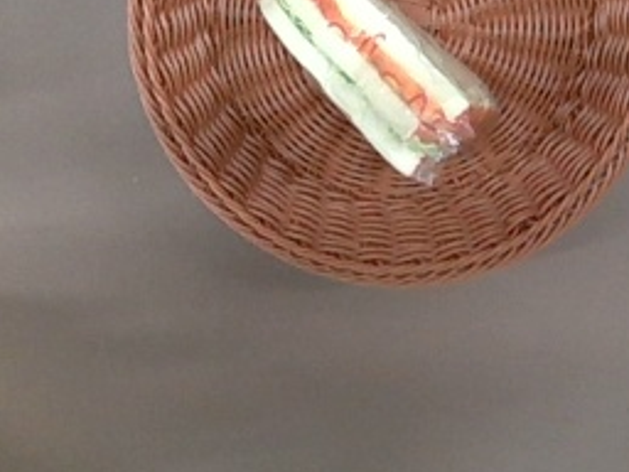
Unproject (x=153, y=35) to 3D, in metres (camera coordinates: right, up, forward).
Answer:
(-0.085, 0.108, 0.520)

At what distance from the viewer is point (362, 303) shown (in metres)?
0.623

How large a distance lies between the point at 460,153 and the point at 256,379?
207 mm

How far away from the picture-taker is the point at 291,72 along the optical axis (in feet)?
1.849

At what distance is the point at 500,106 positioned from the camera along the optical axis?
55.8cm

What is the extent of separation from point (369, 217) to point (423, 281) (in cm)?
5.4

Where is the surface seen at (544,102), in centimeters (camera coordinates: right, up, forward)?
(13.7, 7.9, 55.6)

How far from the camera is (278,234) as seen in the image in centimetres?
55.8

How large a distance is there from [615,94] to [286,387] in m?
0.289

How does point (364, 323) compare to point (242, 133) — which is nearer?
point (242, 133)

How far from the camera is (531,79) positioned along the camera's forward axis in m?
0.551

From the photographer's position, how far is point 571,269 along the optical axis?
1.988 feet

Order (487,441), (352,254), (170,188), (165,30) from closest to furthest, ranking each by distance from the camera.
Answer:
(165,30) < (352,254) < (170,188) < (487,441)

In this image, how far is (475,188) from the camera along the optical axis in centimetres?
57.4

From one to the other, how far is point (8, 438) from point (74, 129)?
227mm

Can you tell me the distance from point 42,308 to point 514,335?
0.310 meters

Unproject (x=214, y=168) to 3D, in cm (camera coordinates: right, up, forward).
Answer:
(-5.6, 3.9, 55.1)

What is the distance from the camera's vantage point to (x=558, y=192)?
543 millimetres

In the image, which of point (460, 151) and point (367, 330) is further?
point (367, 330)

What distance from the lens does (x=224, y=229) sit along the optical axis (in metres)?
0.612

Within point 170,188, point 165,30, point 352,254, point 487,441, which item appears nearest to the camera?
point 165,30

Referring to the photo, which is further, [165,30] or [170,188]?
[170,188]

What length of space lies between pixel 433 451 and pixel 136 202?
0.262 metres
